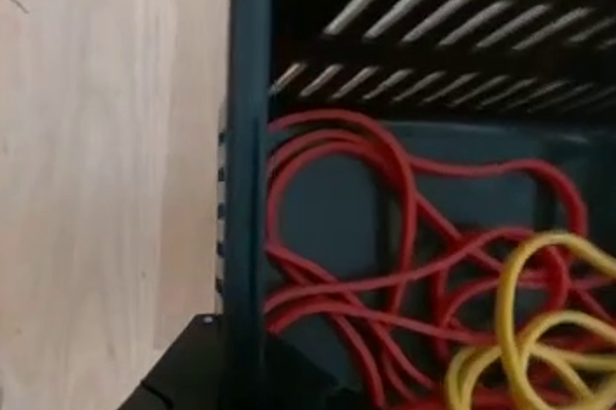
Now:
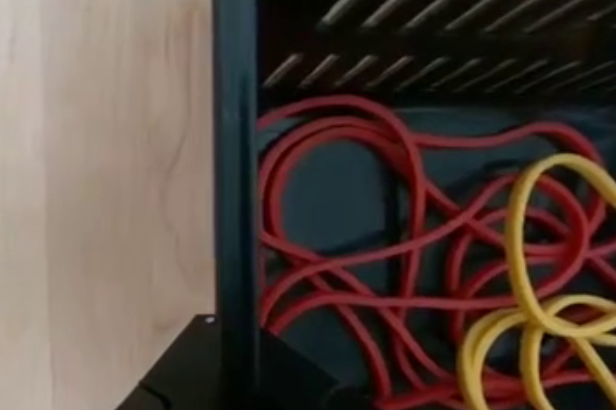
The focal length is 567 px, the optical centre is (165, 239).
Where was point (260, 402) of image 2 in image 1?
on the gripper
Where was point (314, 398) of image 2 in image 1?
on the gripper
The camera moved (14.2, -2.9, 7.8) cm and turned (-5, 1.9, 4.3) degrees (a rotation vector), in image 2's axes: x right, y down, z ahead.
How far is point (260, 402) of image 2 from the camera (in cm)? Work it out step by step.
Match in image 1: it moves with the camera, so can't triangulate
Estimated depth ≈ 7.6 cm
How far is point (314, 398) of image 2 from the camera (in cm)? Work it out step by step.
Match in image 1: it moves with the camera, so can't triangulate
Estimated depth ≈ 7.0 cm
